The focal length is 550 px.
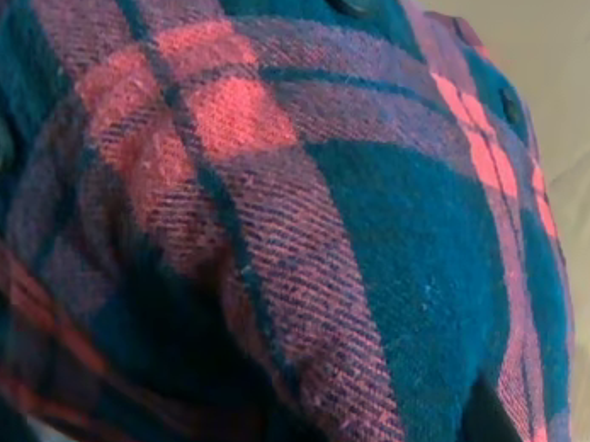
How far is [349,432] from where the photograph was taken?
6.9 cm

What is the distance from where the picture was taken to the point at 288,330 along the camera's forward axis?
7.3 centimetres

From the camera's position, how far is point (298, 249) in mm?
76

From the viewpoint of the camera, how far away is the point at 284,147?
81mm

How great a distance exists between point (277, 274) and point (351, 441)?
23 mm

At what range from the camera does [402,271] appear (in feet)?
0.251

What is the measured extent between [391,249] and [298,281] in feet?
0.046

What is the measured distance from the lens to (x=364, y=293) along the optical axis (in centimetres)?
7.4

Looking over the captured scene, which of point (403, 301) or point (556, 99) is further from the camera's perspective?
point (556, 99)

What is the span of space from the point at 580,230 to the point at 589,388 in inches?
9.87

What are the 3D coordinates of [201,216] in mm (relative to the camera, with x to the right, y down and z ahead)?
(-13, -1, 81)

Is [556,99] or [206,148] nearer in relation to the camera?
[206,148]

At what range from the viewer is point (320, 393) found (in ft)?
0.233

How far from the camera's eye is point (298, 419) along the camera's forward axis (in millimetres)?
73

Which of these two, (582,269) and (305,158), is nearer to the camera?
(305,158)

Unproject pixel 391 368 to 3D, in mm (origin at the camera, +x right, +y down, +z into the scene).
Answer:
(13, 19, 71)

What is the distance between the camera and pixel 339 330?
0.072m

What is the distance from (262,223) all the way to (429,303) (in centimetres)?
2.6

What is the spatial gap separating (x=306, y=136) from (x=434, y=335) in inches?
1.34

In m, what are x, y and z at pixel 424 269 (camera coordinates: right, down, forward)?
(0.019, 0.007, 0.078)
